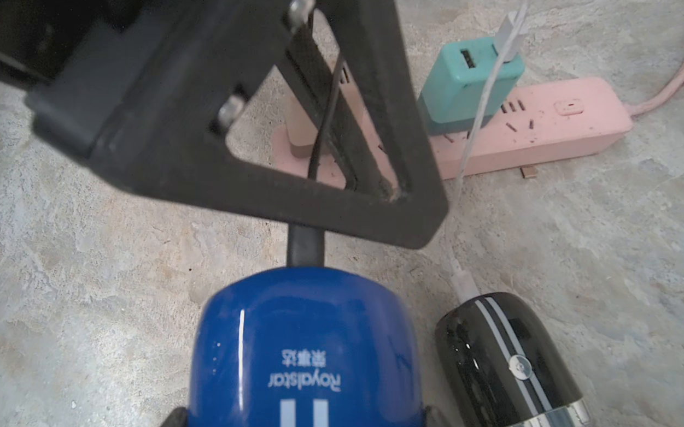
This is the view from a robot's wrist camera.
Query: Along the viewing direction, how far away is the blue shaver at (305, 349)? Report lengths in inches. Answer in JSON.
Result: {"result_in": 3.0}
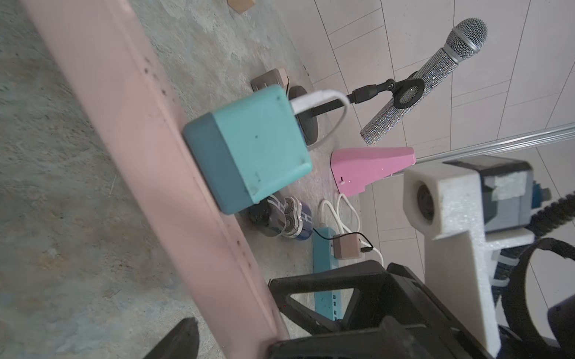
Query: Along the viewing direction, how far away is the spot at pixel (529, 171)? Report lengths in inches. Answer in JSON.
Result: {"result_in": 4.9}
